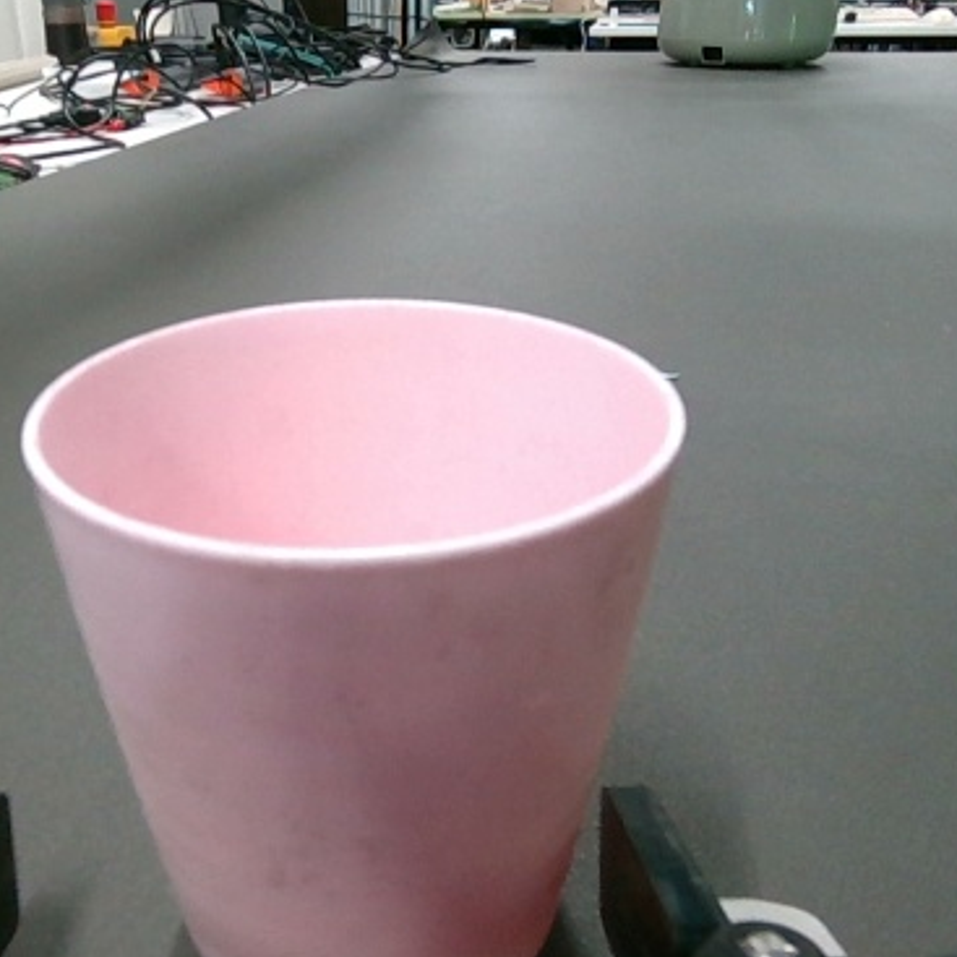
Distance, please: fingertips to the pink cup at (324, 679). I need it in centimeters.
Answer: 8.3
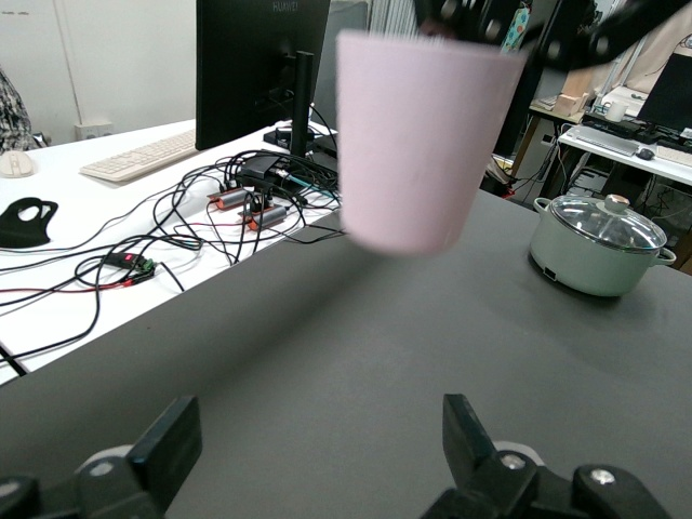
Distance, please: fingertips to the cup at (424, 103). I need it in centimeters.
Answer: 15.0
